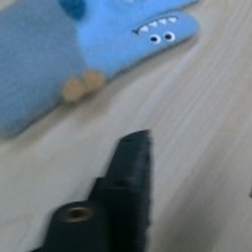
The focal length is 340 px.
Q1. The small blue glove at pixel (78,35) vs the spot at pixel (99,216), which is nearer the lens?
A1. the spot at pixel (99,216)

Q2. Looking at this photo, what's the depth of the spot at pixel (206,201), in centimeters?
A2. 13.2 centimeters

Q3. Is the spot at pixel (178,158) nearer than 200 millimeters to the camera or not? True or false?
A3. true

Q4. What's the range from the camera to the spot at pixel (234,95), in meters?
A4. 0.154 meters

